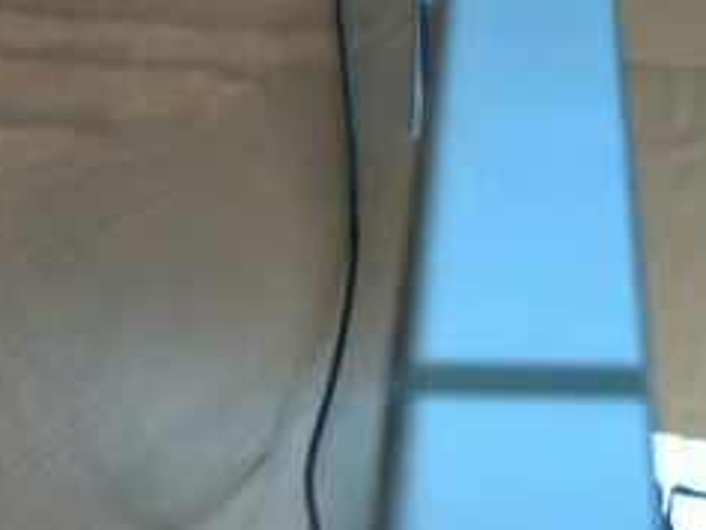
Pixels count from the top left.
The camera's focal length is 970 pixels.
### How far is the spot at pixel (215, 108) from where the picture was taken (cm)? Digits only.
36.5

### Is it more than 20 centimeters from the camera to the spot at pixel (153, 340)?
Yes.

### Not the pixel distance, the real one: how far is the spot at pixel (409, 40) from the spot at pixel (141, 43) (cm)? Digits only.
27.7

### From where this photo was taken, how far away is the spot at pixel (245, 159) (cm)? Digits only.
39.5

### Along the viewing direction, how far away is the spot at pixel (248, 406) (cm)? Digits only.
43.8

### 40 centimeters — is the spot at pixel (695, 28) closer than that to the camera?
No.

